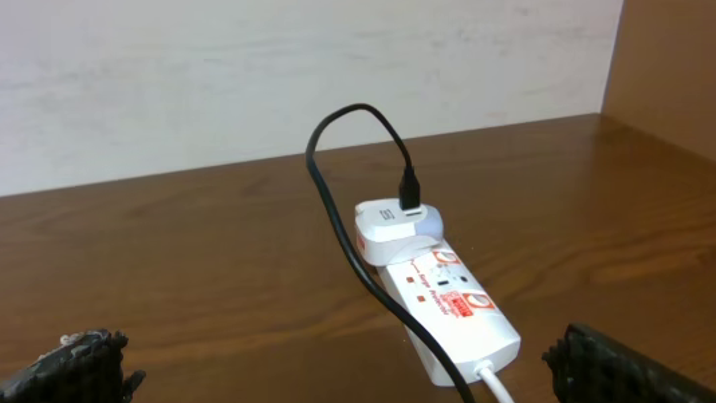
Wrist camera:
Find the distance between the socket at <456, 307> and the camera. 0.308 m
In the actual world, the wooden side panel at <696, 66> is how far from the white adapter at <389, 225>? 0.459 m
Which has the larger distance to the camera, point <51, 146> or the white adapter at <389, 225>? point <51, 146>
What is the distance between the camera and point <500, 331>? 0.289 m
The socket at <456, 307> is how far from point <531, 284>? 0.088 m
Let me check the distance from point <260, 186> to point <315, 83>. 0.159 m
